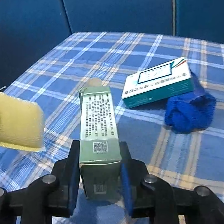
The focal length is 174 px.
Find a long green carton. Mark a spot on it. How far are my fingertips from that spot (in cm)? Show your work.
Where the fingertips would meet: at (101, 149), depth ≈ 12.9 cm
Long green carton: at (98, 118), depth ≈ 12.3 cm
Forward = object depth − fingertip depth = 12.3 − 12.9 = -0.6 cm
Right of the fingertips ≈ -0.2 cm
Down from the fingertips ≈ -2.5 cm
Distance = √(forward² + right² + down²) = √((-0.6)² + (-0.2)² + (-2.5)²) = 2.6 cm
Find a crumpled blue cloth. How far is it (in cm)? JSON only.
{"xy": [189, 115], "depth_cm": 17.0}
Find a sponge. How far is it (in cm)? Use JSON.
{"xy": [16, 123], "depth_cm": 15.3}
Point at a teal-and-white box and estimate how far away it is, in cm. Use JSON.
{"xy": [158, 83], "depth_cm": 19.4}
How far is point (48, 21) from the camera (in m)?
0.586
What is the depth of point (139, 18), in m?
0.535
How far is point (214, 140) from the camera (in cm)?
16.1
